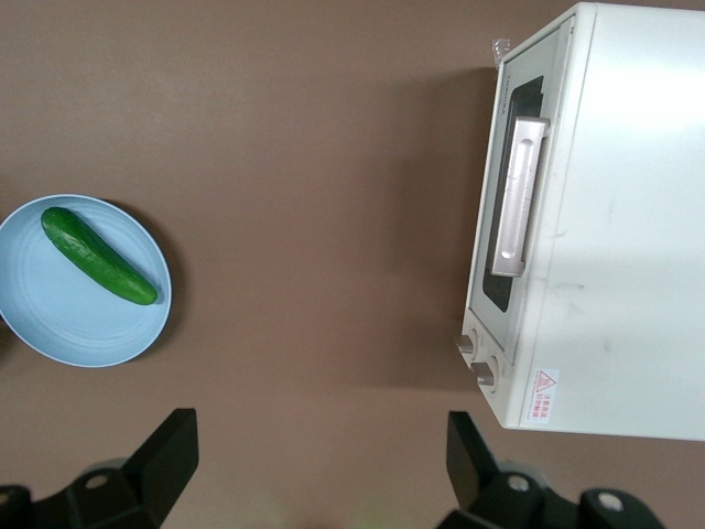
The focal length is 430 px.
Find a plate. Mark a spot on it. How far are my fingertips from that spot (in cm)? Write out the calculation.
Where the fingertips would meet: pixel (330, 411), depth ≈ 15.5 cm
Plate: pixel (55, 308), depth ≈ 55.7 cm
Forward = object depth - fingertip depth = 55.7 - 15.5 = 40.2 cm
Right of the fingertips ≈ -39.0 cm
Down from the fingertips ≈ 0.3 cm
Total distance = √(forward² + right² + down²) = √(40.2² + (-39.0)² + 0.3²) = 56.0 cm
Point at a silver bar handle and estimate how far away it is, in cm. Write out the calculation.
Pixel: (530, 129)
Edge pixels: (505, 275), (532, 118)
Apparent size = √((532 - 505)² + (275 - 118)²) = 159 px
True size ≈ 13.1 cm
Distance from the camera = focal length × true size / apparent size = 430 × 13.1 / 159 = 35.4 cm
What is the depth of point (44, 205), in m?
0.51
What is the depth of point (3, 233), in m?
0.52
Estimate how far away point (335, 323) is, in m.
0.58
